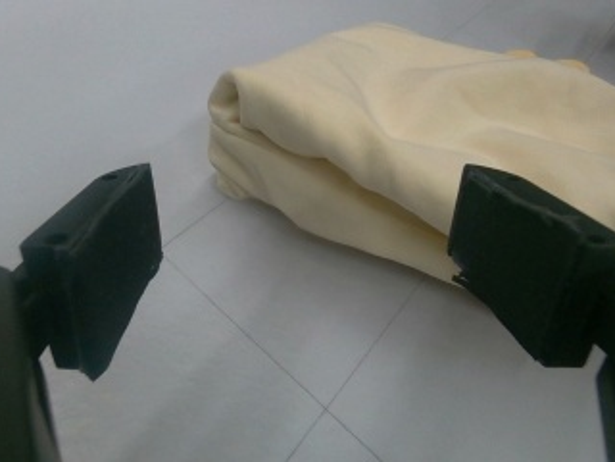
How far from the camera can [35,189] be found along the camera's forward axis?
17.6 centimetres

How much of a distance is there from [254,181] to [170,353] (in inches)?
3.14

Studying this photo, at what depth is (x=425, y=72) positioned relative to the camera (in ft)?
0.65

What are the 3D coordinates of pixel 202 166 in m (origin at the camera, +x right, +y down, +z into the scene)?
(-0.053, -0.032, 0.205)

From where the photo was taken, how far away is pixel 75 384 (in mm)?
138

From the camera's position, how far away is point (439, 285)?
0.20 m

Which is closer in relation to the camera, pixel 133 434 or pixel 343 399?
pixel 133 434

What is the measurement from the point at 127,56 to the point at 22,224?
12.5 cm

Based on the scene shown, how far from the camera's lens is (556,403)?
0.18 metres

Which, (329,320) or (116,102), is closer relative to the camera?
(329,320)

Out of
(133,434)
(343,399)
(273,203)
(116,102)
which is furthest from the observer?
(116,102)

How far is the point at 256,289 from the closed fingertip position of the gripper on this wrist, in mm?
75

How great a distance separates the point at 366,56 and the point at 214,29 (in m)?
0.12

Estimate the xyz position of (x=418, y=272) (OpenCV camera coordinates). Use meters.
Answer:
(0.051, 0.019, 0.199)

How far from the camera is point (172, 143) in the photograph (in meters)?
0.21

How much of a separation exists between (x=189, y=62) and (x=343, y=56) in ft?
0.34

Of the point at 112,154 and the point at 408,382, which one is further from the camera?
the point at 112,154

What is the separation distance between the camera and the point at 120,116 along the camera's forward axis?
211 mm

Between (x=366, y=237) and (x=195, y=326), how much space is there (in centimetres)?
7.7

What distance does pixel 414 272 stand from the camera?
198 millimetres

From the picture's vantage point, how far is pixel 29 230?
165 millimetres

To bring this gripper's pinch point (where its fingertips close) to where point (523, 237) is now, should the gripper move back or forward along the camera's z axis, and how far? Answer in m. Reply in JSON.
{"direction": "back", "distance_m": 0.021}

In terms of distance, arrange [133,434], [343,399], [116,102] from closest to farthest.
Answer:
[133,434], [343,399], [116,102]

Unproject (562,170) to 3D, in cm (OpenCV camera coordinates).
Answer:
(9.9, -2.4, 17.0)

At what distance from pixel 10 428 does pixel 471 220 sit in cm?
9.4

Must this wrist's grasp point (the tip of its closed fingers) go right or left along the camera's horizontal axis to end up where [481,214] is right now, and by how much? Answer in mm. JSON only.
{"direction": "right", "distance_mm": 42}

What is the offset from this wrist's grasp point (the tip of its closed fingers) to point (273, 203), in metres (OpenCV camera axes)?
(-0.012, -0.008, 0.076)
